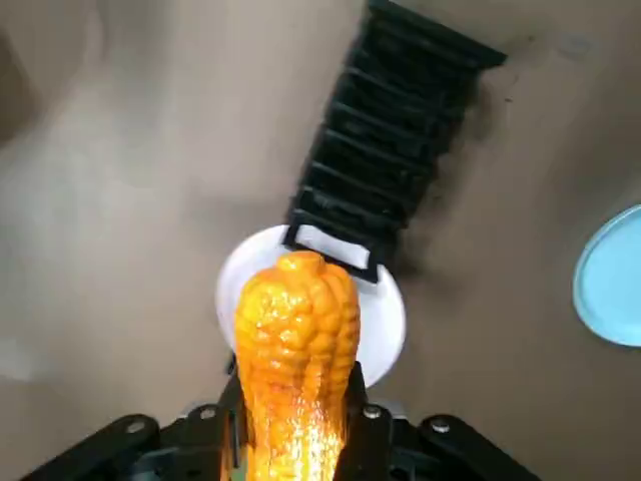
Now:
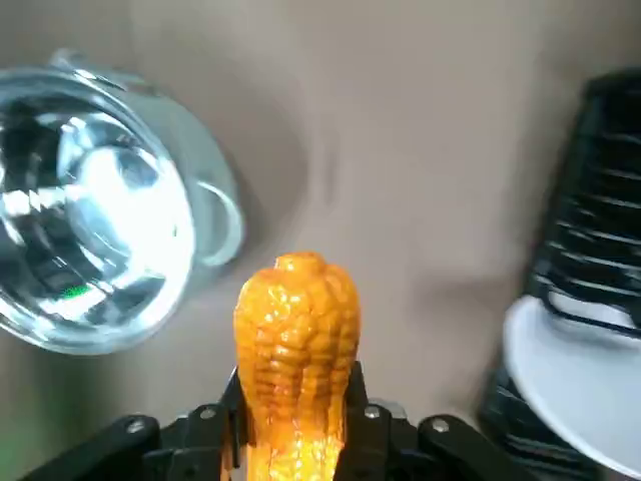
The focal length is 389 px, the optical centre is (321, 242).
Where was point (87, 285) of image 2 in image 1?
out of view
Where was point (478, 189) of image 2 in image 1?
[252, 108]
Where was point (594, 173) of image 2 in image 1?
[346, 108]
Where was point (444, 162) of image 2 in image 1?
[219, 72]
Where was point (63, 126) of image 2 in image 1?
out of view
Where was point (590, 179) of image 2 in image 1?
[342, 114]
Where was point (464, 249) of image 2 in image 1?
[237, 169]
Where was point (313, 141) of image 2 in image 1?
[82, 21]
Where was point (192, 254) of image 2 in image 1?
out of view
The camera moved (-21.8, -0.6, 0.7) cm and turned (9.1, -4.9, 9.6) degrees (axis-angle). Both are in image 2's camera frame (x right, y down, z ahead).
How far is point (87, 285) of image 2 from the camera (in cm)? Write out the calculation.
In image 1: out of view, so can't triangulate
Estimated depth ≈ 40.7 cm
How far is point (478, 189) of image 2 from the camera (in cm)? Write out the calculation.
In image 1: (252, 108)
Lens distortion: small
Without the rotation = (252, 108) rotated by (-9.1, 4.9, -9.6) degrees = (273, 185)
Shift in x = 273 - 478 = -205 px
Pixels from centre = 273 - 321 = -48 px
Depth = (focal length * move right - pixels from centre * move ahead) / shift = (389 * (-21.8) - (-48) * 0.7) / (-205) = (-8480.2 - (-33.6)) / (-205) = -8446.6 / (-205) = 41.2 cm
